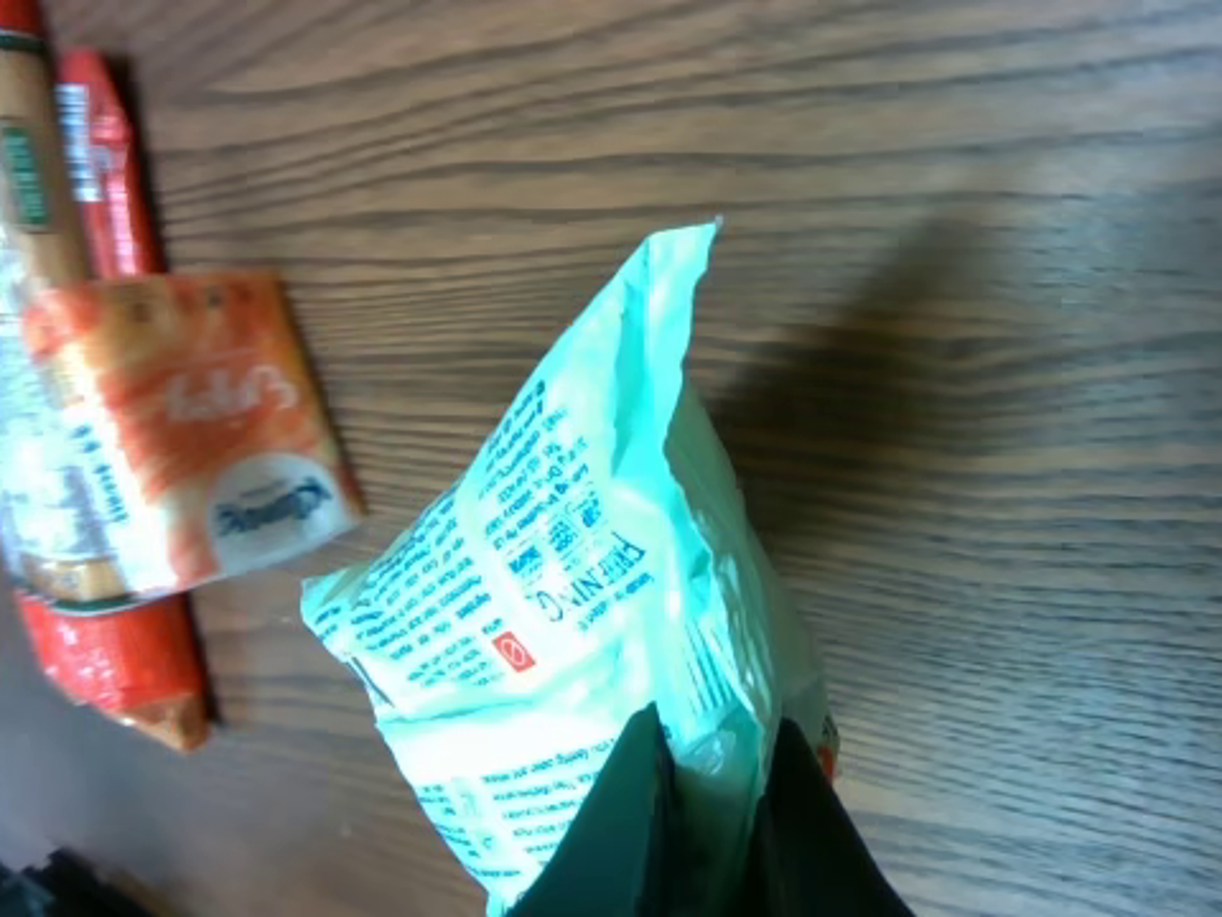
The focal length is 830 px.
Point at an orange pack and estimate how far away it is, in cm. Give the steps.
Location: (166, 347)
Endpoints: (140, 279), (249, 570)
Size in the image = √((249 - 140)² + (570 - 279)²) = 311 px
Physical size ≈ 7.5 cm
Depth = focal length × physical size / size in the image = 830 × 7.5 / 311 = 20.0 cm
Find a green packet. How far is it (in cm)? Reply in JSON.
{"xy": [568, 602], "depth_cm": 9.8}
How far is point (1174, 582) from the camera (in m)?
0.126
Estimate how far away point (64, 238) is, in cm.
25.6
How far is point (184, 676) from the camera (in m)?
0.305
